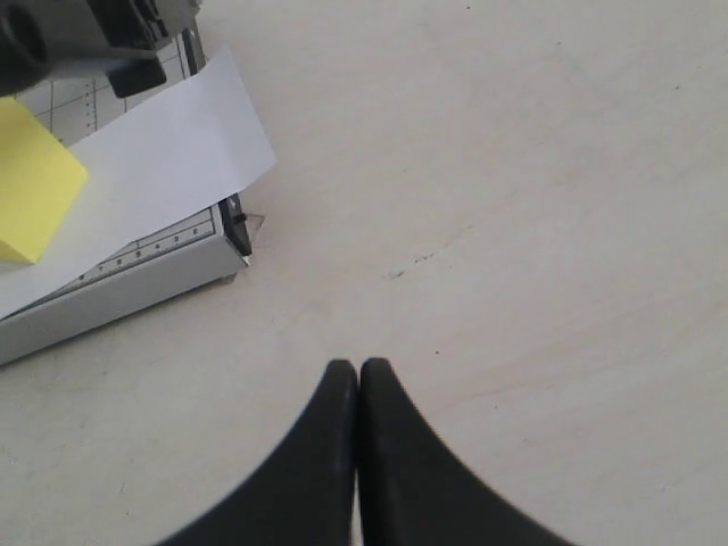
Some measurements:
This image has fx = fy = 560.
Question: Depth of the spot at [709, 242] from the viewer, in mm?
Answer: 251 mm.

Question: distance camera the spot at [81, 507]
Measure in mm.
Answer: 255 mm.

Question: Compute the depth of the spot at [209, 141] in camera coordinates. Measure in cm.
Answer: 30.7 cm.

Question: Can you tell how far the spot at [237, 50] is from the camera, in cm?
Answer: 41.1 cm.

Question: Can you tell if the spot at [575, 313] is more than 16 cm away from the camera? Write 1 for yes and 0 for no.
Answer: 1

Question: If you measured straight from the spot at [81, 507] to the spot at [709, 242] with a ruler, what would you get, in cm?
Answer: 30.4 cm.

